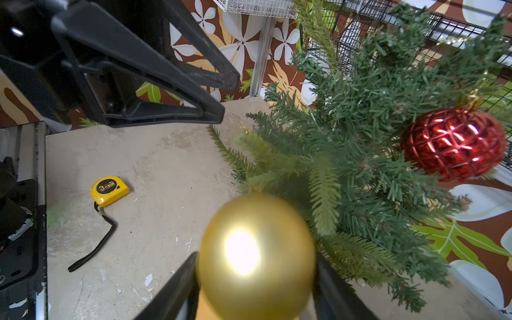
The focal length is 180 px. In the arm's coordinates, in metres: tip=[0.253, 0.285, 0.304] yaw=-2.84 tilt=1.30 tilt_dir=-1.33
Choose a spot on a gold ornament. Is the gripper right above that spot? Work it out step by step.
Gold ornament: pixel (256, 262)
Going straight down, the gripper lands at: (256, 262)
Error right in the image ≈ -0.005 m
Error up in the image ≈ -0.008 m
Image right, in the arm's axes = (cos(yaw), sin(yaw)) = (cos(-2.84), sin(-2.84)) = (-0.955, -0.297)
Image up, in the arm's axes = (-sin(yaw), cos(yaw)) = (0.297, -0.955)
Move = error right · image right + error up · image up = -0.005 · (-0.955, -0.297) + (-0.008) · (0.297, -0.955) = (0.002, 0.009) m
Goal = tip + move = (0.253, 0.285) + (0.002, 0.009) = (0.255, 0.294) m
Distance to move = √(0.002² + 0.009²) = 0.009 m
Lined up (within 0.02 m)? 0.009 < 0.02, so yes
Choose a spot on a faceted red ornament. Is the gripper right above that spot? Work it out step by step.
Faceted red ornament: pixel (454, 141)
Going straight down, the gripper lands at: (256, 262)
Error right in the image ≈ 0.126 m
Error up in the image ≈ 0.062 m
Image right, in the arm's axes = (cos(yaw), sin(yaw)) = (cos(-2.84), sin(-2.84)) = (-0.955, -0.297)
Image up, in the arm's axes = (-sin(yaw), cos(yaw)) = (0.297, -0.955)
Move = error right · image right + error up · image up = 0.126 · (-0.955, -0.297) + 0.062 · (0.297, -0.955) = (-0.102, -0.097) m
Goal = tip + move = (0.253, 0.285) + (-0.102, -0.097) = (0.151, 0.188) m
Distance to move = √((-0.102)² + (-0.097)²) = 0.141 m
Lined up (within 0.02 m)? 0.141 ≥ 0.02, so no
